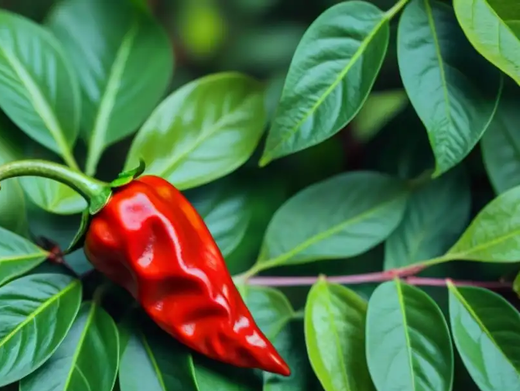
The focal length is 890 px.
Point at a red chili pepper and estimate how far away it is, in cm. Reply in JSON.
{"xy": [177, 272], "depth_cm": 28.3}
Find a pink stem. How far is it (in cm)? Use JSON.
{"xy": [373, 278], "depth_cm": 31.6}
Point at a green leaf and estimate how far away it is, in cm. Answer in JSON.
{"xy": [70, 389], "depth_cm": 28.0}
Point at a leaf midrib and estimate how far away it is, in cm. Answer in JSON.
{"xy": [69, 380], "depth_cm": 28.1}
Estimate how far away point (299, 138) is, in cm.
28.4
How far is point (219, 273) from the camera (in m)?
0.287
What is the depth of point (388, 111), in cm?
34.2
